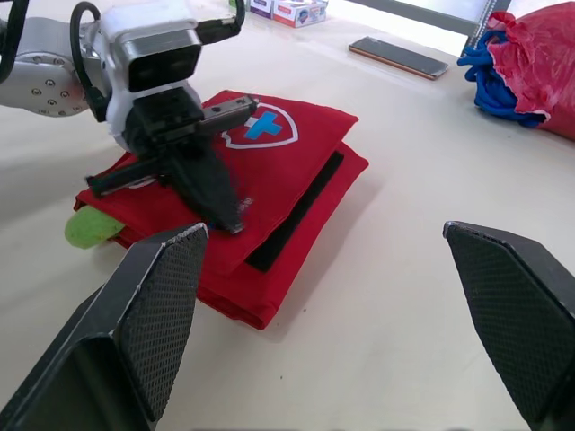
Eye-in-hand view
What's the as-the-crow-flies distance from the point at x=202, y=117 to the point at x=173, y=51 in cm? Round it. 5
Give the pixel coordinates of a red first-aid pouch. x=296, y=144
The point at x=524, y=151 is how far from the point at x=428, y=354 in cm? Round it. 32
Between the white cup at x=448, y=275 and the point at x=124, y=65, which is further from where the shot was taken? Not in this picture
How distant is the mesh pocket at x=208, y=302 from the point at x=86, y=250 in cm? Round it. Mesh pocket not found
